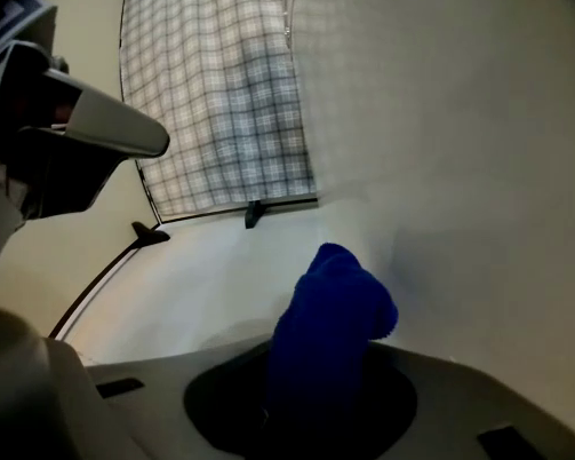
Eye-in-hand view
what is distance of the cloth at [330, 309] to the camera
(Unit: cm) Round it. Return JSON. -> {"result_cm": 7}
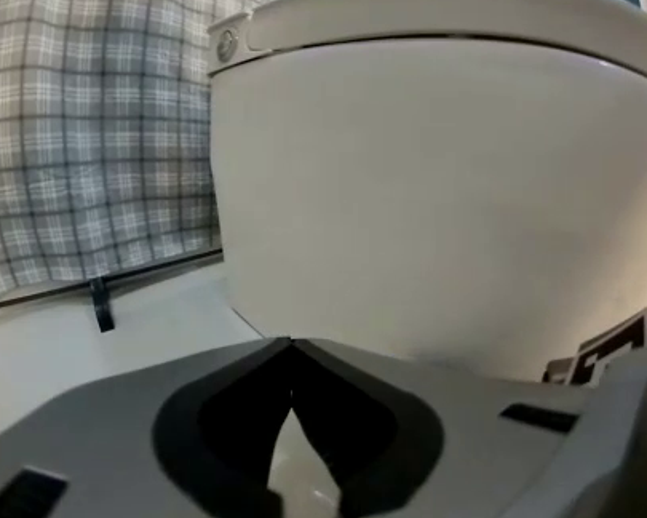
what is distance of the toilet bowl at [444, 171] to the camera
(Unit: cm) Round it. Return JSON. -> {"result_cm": 17}
